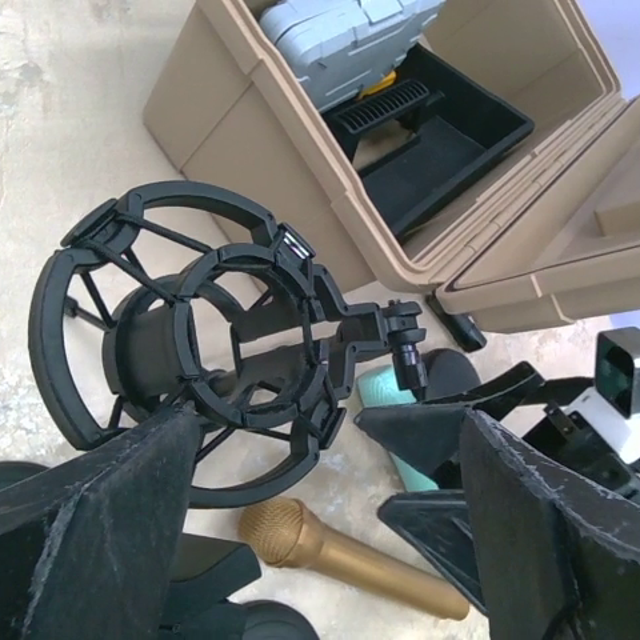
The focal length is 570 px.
To center on the gold microphone at (282, 530), the arm must translate left.
The forward distance from the fingertips along the gripper's pointing direction to the gold microphone at (282, 530) is 3.1 inches.
